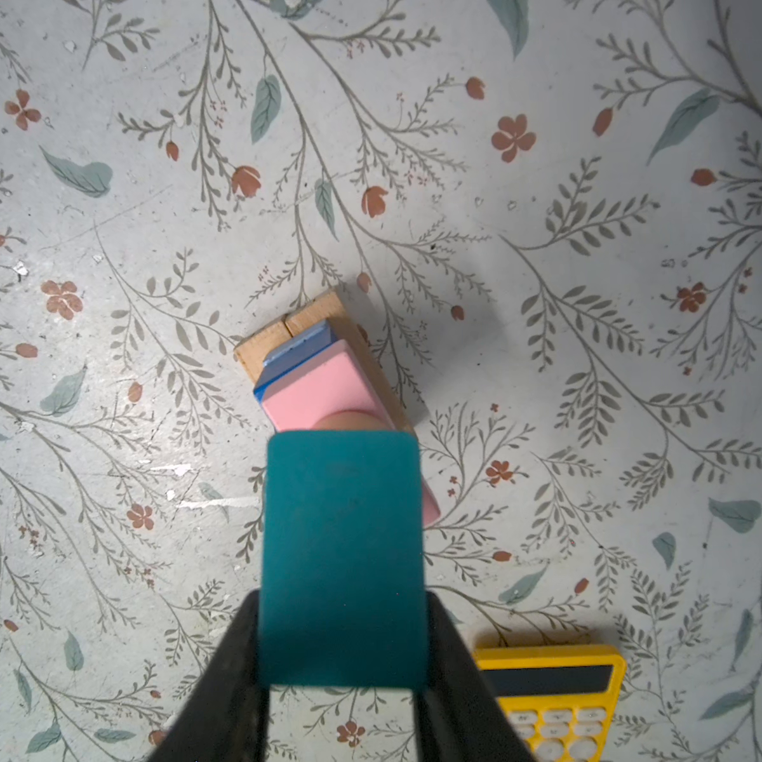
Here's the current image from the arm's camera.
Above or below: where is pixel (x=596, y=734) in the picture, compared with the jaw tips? Below.
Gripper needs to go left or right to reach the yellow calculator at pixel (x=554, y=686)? right
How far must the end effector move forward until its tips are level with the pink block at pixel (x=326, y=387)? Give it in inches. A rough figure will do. 2
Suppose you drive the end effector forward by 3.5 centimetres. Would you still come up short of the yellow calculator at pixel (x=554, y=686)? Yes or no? Yes.
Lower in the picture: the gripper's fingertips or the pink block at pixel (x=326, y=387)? The gripper's fingertips.
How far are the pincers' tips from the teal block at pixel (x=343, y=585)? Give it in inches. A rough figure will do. 1
